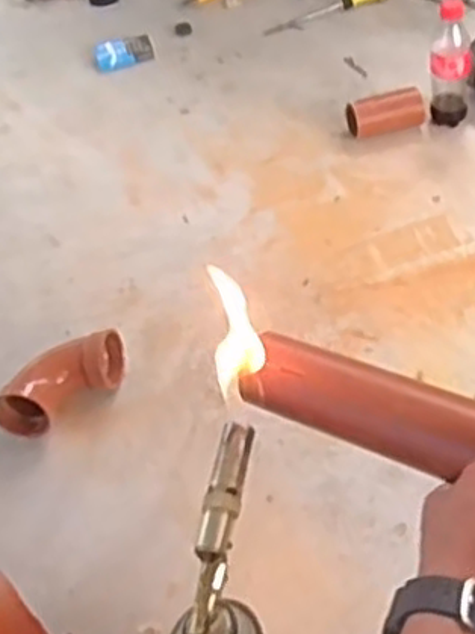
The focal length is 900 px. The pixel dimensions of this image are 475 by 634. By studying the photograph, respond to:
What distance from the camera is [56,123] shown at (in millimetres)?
1342

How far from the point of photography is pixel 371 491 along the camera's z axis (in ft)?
2.89

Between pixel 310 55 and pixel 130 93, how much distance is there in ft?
0.95

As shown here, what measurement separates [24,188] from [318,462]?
59.6 centimetres

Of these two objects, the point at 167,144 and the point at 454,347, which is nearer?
the point at 454,347

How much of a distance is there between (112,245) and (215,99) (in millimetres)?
334

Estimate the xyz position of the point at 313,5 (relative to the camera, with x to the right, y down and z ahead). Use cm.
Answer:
(12.9, -53.2, 148.2)

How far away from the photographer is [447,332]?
3.222 feet

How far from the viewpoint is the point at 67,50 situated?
57.61 inches

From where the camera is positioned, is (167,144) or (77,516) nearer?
(77,516)

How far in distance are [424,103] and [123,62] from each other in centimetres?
50.8

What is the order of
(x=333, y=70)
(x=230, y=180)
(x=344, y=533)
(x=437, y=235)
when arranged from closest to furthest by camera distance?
1. (x=344, y=533)
2. (x=437, y=235)
3. (x=230, y=180)
4. (x=333, y=70)

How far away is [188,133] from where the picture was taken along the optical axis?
1.29 meters

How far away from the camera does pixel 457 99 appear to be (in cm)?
121.0

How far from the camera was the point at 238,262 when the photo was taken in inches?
42.41

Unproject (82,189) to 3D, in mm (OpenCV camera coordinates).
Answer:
(-211, -174, 1227)

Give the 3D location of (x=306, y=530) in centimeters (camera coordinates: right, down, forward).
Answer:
(6.5, 19.6, 85.4)

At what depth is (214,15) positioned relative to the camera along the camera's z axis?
4.910 ft

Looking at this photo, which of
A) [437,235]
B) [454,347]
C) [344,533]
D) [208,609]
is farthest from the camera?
[437,235]

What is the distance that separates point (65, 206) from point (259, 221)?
10.58 inches

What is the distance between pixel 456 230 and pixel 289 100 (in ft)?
1.22

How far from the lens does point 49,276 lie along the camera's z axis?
1.13 meters

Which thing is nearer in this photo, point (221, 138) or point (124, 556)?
point (124, 556)
